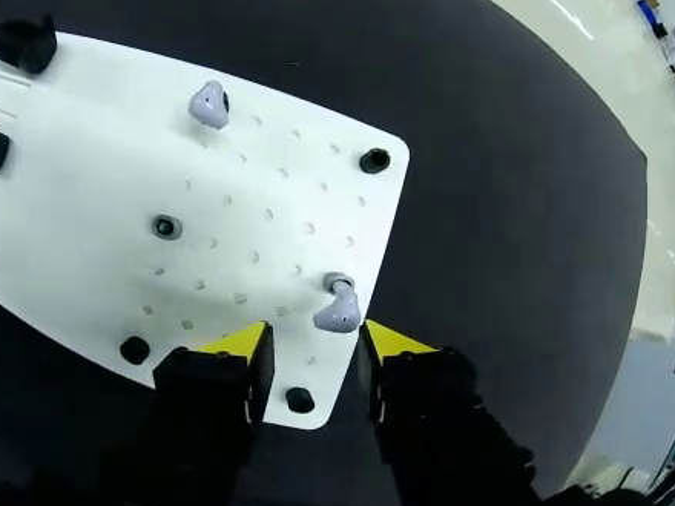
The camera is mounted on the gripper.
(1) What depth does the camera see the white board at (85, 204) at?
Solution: 12 centimeters.
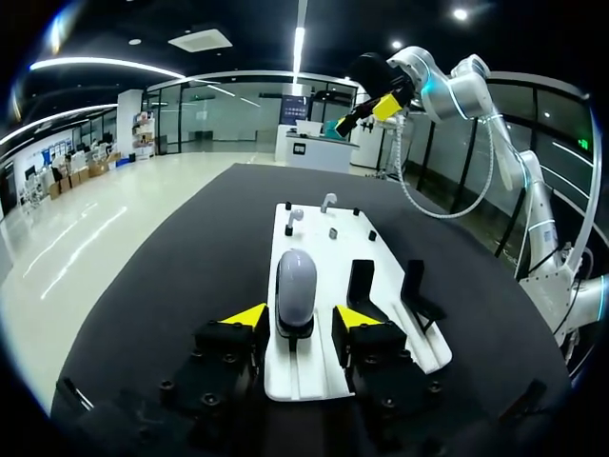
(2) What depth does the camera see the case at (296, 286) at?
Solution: 11 centimeters.
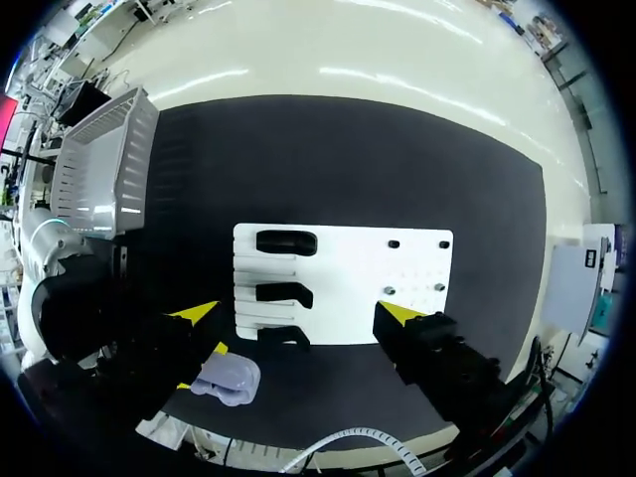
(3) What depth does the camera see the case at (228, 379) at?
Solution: 9 centimeters.
